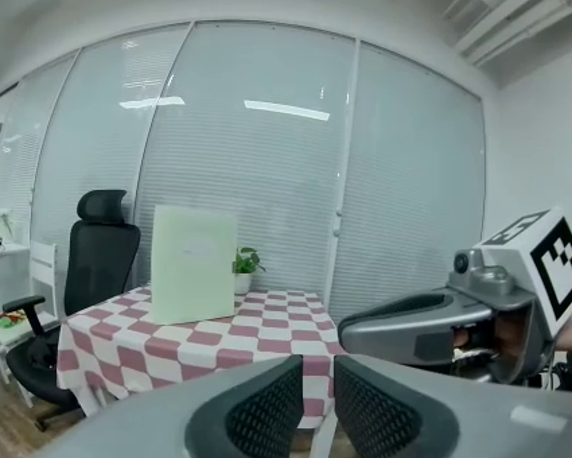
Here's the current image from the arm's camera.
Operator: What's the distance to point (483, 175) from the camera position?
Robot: 110.1 cm.
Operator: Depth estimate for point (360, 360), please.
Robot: 8.6 cm.
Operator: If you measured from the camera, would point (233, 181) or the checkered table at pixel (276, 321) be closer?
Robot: The checkered table at pixel (276, 321).
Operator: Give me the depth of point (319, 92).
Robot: 108.5 cm.
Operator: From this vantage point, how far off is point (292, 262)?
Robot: 104.7 cm.
